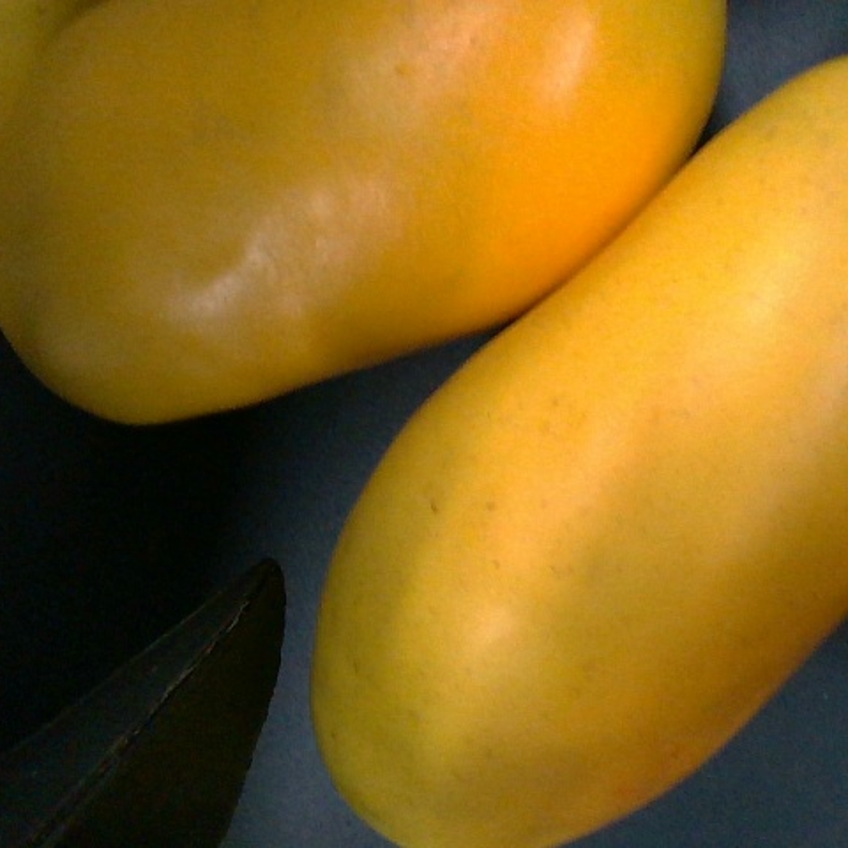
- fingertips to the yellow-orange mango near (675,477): 3.5 cm
